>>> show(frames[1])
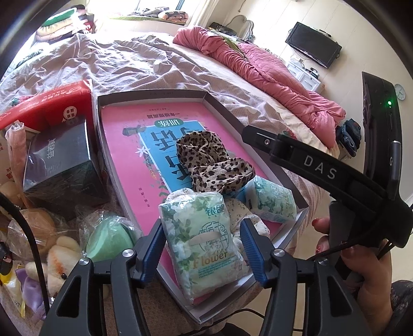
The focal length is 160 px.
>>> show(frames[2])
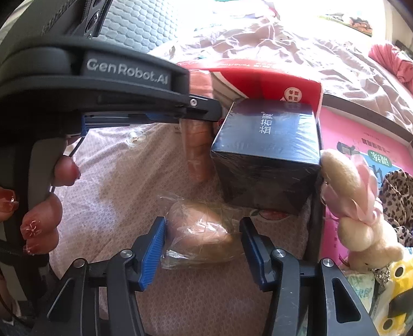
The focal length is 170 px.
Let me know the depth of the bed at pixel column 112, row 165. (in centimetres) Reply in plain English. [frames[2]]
The camera is 19.9 cm from the bed at pixel column 112, row 165.
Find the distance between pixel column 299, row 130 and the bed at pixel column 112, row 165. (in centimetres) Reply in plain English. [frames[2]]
My estimate is 21.3 cm.
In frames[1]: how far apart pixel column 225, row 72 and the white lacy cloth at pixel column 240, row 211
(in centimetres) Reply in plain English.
Best guess: 72.8 cm.
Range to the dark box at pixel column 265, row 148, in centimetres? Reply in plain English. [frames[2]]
10.1 cm, roughly.
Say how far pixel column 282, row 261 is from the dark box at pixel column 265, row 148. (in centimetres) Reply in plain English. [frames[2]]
Straight line: 6.7 cm.
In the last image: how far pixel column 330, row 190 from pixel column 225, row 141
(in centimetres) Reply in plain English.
~7.5 cm
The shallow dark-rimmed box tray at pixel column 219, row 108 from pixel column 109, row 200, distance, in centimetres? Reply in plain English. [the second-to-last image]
Around 25.4 cm, point to point.
